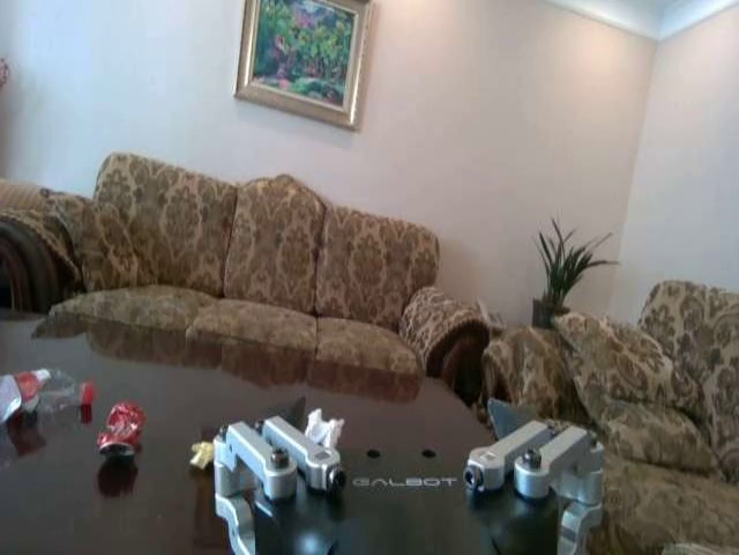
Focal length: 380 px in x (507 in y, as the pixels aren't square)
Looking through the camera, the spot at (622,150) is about 2.88 m away.
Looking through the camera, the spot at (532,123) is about 2.75 m away.
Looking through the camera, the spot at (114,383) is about 0.89 m away.
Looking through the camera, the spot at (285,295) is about 2.20 m away.
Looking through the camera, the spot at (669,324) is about 1.59 m away.
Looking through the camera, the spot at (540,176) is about 2.79 m away.
